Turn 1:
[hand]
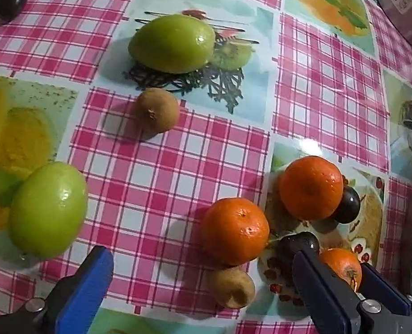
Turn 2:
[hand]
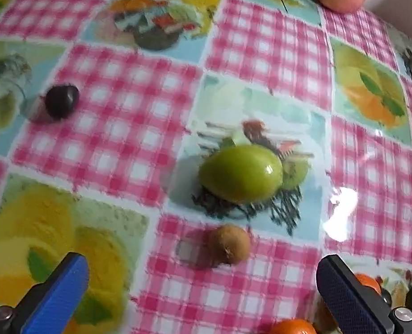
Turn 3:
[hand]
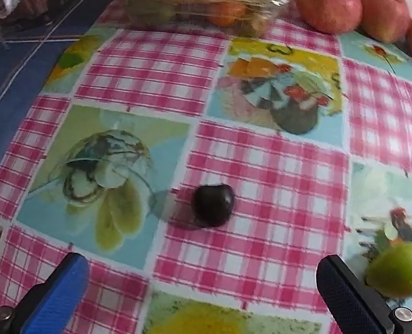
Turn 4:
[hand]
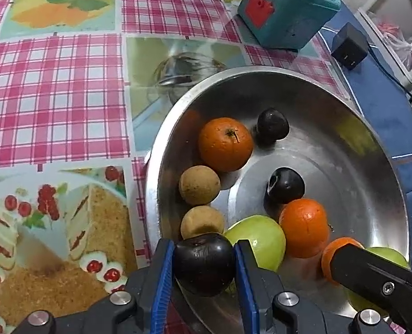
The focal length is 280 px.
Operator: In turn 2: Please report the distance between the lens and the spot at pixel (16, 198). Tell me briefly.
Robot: 16.2 cm.
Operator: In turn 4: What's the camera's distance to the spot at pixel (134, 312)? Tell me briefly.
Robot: 7.4 cm.
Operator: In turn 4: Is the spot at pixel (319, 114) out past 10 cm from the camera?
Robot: yes
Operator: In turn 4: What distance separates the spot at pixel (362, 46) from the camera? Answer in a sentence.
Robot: It's roughly 29.7 cm from the lens.
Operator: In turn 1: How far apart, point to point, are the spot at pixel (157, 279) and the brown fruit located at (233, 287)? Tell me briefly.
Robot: Somewhere around 4.4 cm.
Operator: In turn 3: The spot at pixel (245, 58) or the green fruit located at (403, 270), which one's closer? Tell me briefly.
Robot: The green fruit located at (403, 270).
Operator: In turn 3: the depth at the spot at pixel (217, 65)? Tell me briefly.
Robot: Maybe 23.9 cm.
